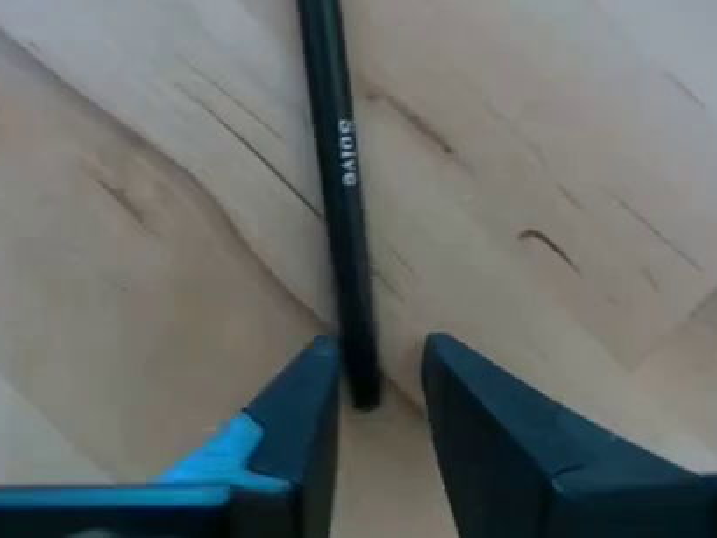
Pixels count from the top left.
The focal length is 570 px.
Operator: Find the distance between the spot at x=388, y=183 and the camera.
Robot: 0.10 meters
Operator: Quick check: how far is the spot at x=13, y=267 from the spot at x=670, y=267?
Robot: 0.12 meters
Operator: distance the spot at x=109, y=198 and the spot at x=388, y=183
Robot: 0.05 meters
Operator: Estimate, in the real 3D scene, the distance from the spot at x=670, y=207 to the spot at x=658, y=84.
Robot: 0.02 meters
